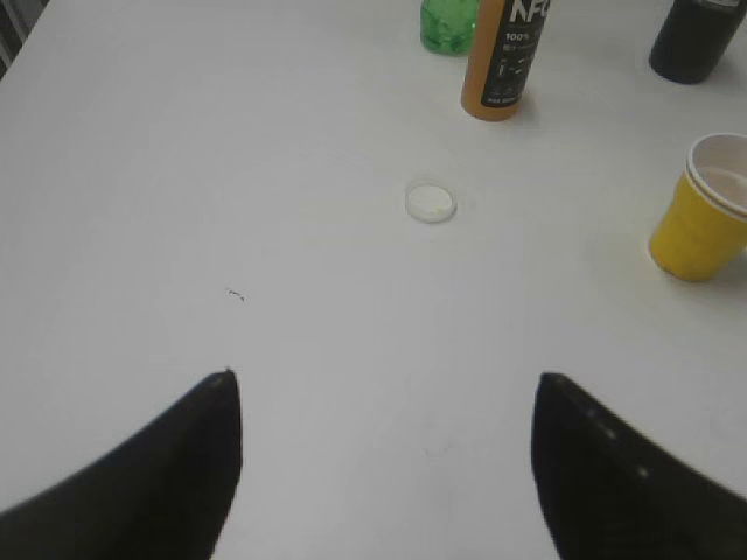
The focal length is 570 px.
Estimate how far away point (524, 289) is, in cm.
39.7
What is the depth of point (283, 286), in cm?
38.6
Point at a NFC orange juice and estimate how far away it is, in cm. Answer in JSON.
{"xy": [503, 64], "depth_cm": 45.0}
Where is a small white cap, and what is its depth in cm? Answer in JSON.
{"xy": [430, 202], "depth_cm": 44.0}
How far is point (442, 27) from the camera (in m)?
0.535
